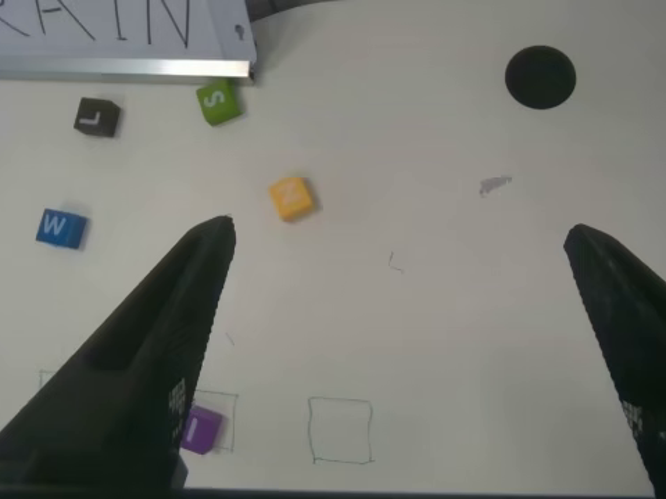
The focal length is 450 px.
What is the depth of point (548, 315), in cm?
35.3
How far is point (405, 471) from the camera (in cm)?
34.3
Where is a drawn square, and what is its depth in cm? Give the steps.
Position in the image: (342, 416)
Edge pixels: (340, 398), (340, 462)
Size in pixels = 462 − 398 = 64 px
Actual size ≈ 4.8 cm
Depth = focal length × actual size / size in pixels = 450 × 4.8 / 64 = 33.8 cm
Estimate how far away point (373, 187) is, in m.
0.380
